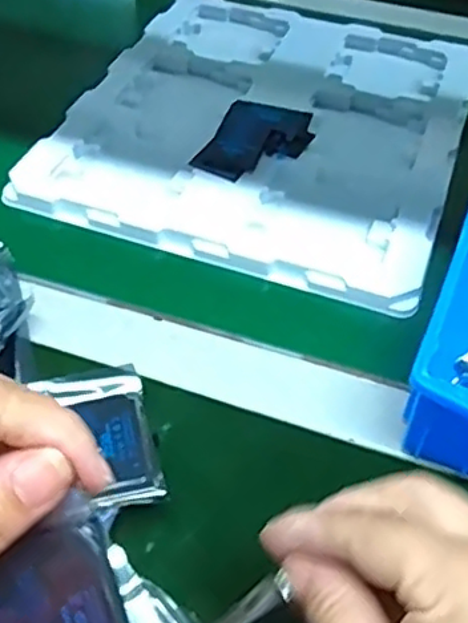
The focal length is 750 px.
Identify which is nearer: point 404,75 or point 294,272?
point 294,272

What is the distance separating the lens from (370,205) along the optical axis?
1.662 feet

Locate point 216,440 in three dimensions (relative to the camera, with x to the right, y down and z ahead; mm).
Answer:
(-9, 66, 385)

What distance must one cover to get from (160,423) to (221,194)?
0.178 metres

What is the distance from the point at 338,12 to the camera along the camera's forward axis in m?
0.681

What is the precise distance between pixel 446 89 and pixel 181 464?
0.400m

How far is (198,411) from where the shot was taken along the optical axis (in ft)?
1.302

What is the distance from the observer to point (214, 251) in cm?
46.7

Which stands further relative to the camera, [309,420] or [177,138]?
[177,138]

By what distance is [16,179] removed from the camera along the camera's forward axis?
498mm

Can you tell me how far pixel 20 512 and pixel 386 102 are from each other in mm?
488

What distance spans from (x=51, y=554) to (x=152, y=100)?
45.0 cm

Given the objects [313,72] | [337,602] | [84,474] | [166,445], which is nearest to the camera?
[84,474]

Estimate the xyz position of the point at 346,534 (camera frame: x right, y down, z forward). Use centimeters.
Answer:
(3.3, 6.5, 22.2)

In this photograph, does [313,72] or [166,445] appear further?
[313,72]

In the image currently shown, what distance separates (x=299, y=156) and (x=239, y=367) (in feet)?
0.608

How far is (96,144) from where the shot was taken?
1.777 feet

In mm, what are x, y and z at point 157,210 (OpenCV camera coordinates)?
(-50, -67, 490)

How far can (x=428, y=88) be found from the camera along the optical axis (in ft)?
2.020

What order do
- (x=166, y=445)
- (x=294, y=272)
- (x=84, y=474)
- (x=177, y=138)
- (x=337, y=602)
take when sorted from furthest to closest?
(x=177, y=138) → (x=294, y=272) → (x=166, y=445) → (x=337, y=602) → (x=84, y=474)

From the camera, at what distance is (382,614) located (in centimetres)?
21.6

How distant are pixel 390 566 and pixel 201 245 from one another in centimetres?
29.2

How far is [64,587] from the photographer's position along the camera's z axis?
0.198 meters
